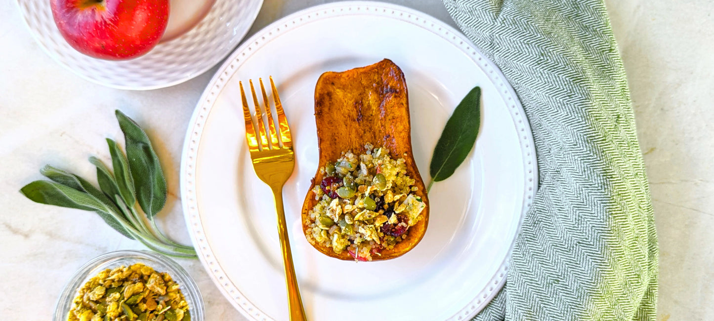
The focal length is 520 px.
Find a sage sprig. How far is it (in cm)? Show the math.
Pixel: (117, 190)
Endpoints: (46, 166), (194, 250)
Apparent size = √((194 − 46)² + (250 − 166)²) = 170 px
Physical size ≈ 11.2 cm
Distance = focal length × physical size ÷ apparent size = 520 × 11.2 ÷ 170 = 34.3 cm
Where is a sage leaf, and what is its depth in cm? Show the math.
Pixel: (71, 200)
Endpoints: (25, 184), (127, 223)
Apparent size = √((127 − 25)² + (223 − 184)²) = 109 px
Physical size ≈ 7.1 cm
Distance = focal length × physical size ÷ apparent size = 520 × 7.1 ÷ 109 = 33.9 cm
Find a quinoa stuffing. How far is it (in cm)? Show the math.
Pixel: (364, 205)
Endpoints: (311, 243), (405, 169)
Apparent size = √((405 − 311)² + (243 − 169)²) = 120 px
Physical size ≈ 7.0 cm
Distance = focal length × physical size ÷ apparent size = 520 × 7.0 ÷ 120 = 30.3 cm
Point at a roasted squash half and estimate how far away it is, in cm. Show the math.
Pixel: (360, 125)
Endpoints: (356, 67), (382, 259)
Apparent size = √((382 − 356)² + (259 − 67)²) = 194 px
Physical size ≈ 12.0 cm
Distance = focal length × physical size ÷ apparent size = 520 × 12.0 ÷ 194 = 32.2 cm
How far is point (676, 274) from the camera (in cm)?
34.1
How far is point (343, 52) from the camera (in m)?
0.34
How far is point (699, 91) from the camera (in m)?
0.33
